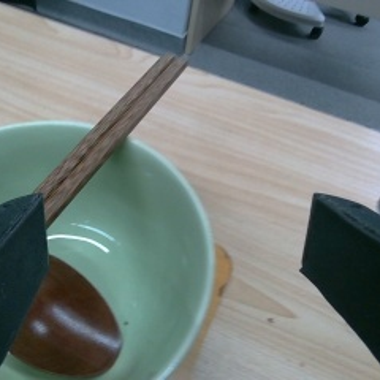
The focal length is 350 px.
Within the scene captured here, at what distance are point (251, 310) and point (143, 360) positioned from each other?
0.241 feet

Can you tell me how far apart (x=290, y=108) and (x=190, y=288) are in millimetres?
225

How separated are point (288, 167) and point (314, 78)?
4.530ft

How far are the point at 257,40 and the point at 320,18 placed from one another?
30.1 centimetres

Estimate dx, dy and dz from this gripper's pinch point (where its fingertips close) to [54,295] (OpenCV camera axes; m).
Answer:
(-0.050, 0.037, 0.022)

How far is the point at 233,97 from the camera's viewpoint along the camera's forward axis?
301 millimetres

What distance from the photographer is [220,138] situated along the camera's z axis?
266 millimetres

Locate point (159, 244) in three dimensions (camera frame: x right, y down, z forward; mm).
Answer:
(-14, 24, 153)

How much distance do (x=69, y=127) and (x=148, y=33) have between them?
4.757 feet

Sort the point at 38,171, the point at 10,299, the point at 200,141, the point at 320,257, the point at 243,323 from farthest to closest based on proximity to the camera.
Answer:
the point at 200,141
the point at 243,323
the point at 38,171
the point at 320,257
the point at 10,299

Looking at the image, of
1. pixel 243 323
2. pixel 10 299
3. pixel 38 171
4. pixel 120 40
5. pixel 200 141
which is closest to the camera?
pixel 10 299

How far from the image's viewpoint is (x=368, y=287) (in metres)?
0.079

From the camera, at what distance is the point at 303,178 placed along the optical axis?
0.254 m

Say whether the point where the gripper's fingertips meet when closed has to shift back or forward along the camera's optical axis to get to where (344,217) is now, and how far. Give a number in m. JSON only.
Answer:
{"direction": "back", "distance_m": 0.028}

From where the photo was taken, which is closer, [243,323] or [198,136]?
[243,323]

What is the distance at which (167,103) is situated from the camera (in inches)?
11.08

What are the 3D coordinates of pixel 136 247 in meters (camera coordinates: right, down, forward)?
(-0.026, 0.028, 0.164)

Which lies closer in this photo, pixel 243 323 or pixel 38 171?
pixel 38 171

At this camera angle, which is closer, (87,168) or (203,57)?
(87,168)

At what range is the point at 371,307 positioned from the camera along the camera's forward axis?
7.9 centimetres

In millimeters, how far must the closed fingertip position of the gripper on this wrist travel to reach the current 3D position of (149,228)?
48

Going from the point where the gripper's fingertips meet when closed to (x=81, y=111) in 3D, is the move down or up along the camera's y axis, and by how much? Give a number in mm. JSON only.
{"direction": "up", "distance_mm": 67}

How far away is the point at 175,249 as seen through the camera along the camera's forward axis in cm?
14.3

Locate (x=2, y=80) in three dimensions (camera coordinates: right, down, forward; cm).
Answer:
(-15.6, -9.2, 26.7)

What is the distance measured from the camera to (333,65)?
5.162ft

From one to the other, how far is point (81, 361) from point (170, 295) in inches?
1.71

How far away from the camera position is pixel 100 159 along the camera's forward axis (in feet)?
0.446
